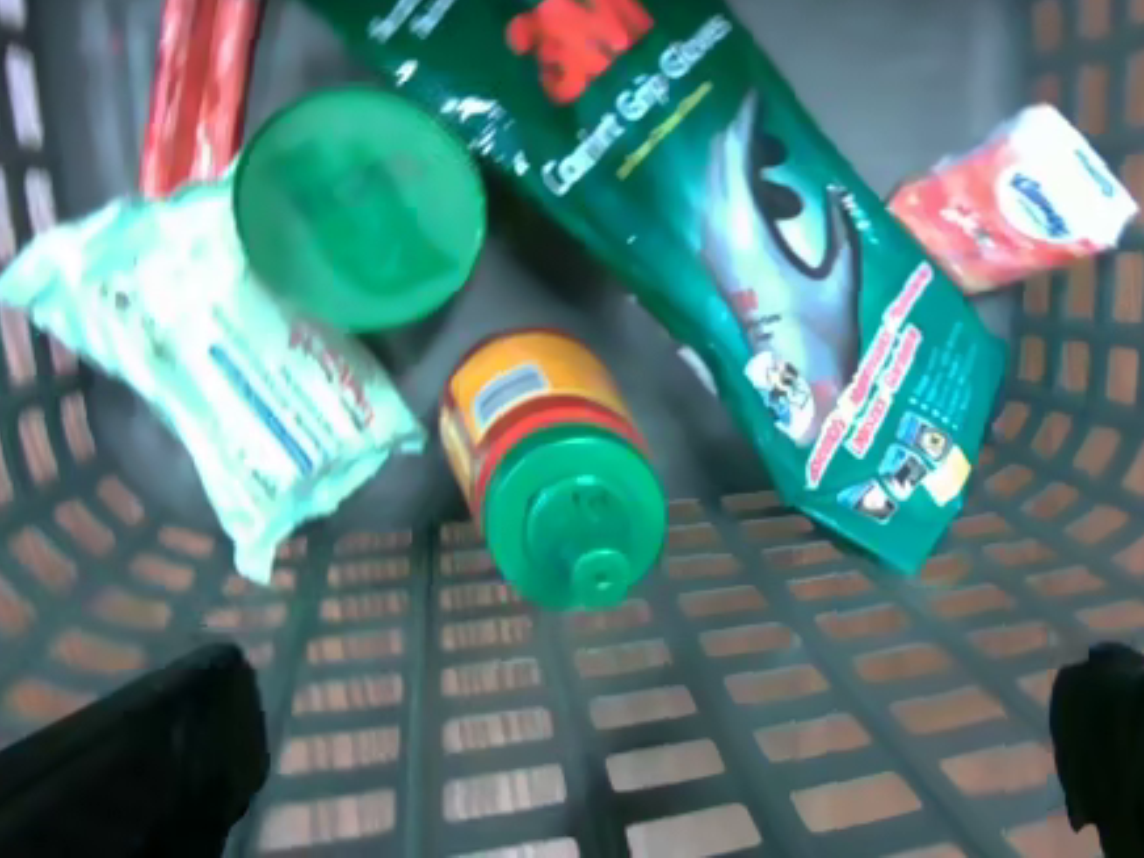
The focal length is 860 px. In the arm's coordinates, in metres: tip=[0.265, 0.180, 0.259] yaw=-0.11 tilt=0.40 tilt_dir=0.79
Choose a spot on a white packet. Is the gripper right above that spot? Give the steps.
White packet: pixel (282, 408)
Going straight down, the gripper lands at: (561, 487)
Gap right in the image: about -0.074 m
Gap up in the image: about 0.000 m
Image right, in the arm's axes = (cos(yaw), sin(yaw)) = (cos(-0.11), sin(-0.11)) = (0.994, -0.110)
Image up, in the arm's axes = (-sin(yaw), cos(yaw)) = (0.110, 0.994)
Move = gap right * image right + gap up * image up = -0.074 * (0.994, -0.110) + 0.000 * (0.110, 0.994) = (-0.074, 0.008) m
Goal = tip + move = (0.265, 0.180) + (-0.074, 0.008) = (0.191, 0.188) m
Length of the move = sqrt((-0.074)^2 + 0.008^2) = 0.074 m
Lined up (within 0.02 m)? 0.074 >= 0.02, so no
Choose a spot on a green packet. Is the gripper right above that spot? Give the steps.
Green packet: pixel (554, 32)
Going straight down, the gripper lands at: (561, 487)
Gap right in the image: about 0.013 m
Gap up in the image: about 0.118 m
Image right, in the arm's axes = (cos(yaw), sin(yaw)) = (cos(-0.11), sin(-0.11)) = (0.994, -0.110)
Image up, in the arm's axes = (-sin(yaw), cos(yaw)) = (0.110, 0.994)
Move = gap right * image right + gap up * image up = 0.013 * (0.994, -0.110) + 0.118 * (0.110, 0.994) = (0.026, 0.116) m
Goal = tip + move = (0.265, 0.180) + (0.026, 0.116) = (0.291, 0.296) m
Length of the move = sqrt(0.026^2 + 0.116^2) = 0.119 m
Lined up (within 0.02 m)? 0.119 >= 0.02, so no
